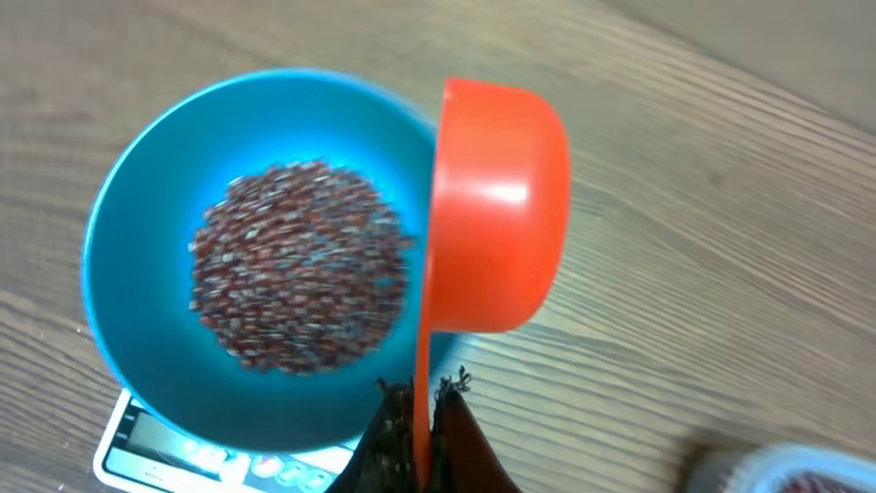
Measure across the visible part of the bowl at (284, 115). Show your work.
True size ≈ 16.2 cm
Edge pixels: (237, 449), (270, 70)
Apparent size = √((270 - 237)² + (449 - 70)²) = 380 px
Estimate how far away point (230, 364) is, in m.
0.223
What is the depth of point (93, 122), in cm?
28.7
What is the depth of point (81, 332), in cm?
26.5
